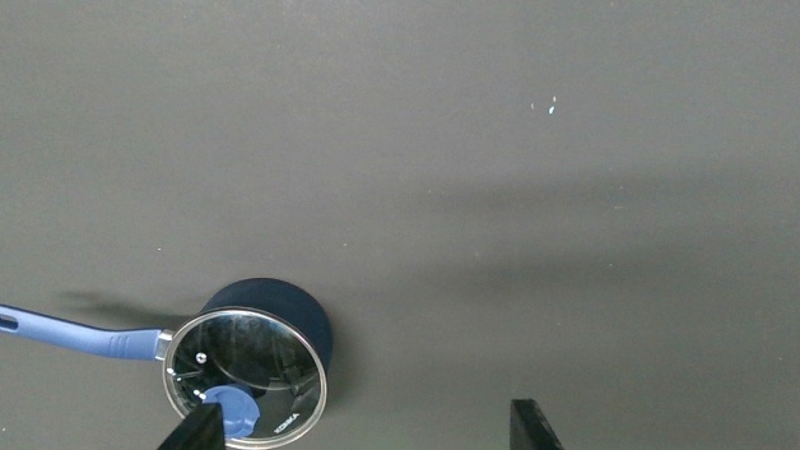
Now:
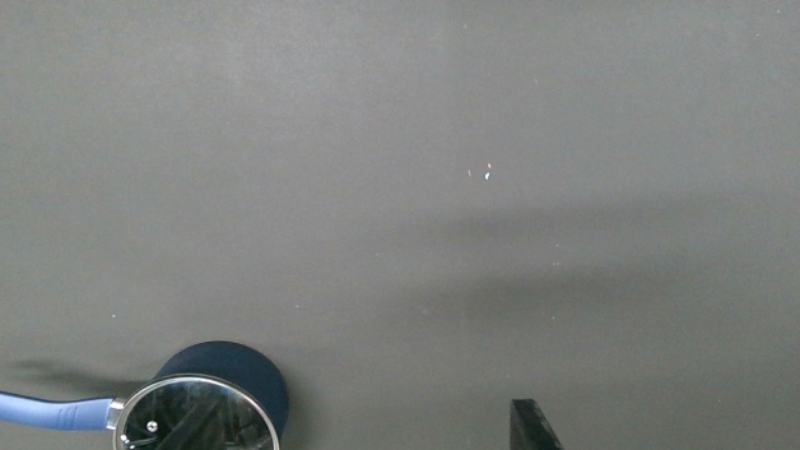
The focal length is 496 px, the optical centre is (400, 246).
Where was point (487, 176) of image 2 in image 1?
[551, 111]
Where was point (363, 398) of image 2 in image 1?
[408, 340]
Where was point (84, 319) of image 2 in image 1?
[130, 251]
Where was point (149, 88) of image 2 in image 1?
[196, 7]
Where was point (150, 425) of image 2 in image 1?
[199, 356]
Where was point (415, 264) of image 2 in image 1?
[469, 203]
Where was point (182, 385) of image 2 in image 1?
[231, 318]
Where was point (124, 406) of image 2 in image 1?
[172, 337]
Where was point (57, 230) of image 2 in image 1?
[103, 158]
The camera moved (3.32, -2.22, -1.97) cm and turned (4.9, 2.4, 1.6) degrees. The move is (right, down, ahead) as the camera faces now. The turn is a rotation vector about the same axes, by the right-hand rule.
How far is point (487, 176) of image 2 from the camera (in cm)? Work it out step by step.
In image 1: (551, 111)
Lens distortion: small
Corrected for the turn = (551, 111) rotated by (-4.9, -2.4, -1.6) degrees = (523, 153)
Parallax in x = 523 − 487 = 36 px
Pixels from centre = 523 − 400 = 123 px
Depth = (focal length × move right − pixels from centre × move ahead) / parallax = (496 × 3.32 − 123 × (-1.97)) / 36 = (1646.72 − (-242.31)) / 36 = 1889.03 / 36 = 52.5 cm
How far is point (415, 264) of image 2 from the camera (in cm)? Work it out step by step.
In image 1: (469, 203)
Lens distortion: small
Corrected for the turn = (469, 203) rotated by (-4.9, -2.4, -1.6) degrees = (447, 244)
Parallax in x = 447 − 415 = 32 px
Pixels from centre = 447 − 400 = 47 px
Depth = (focal length × move right − pixels from centre × move ahead) / parallax = (496 × 3.32 − 47 × (-1.97)) / 32 = (1646.72 − (-92.59)) / 32 = 1739.31 / 32 = 54.4 cm
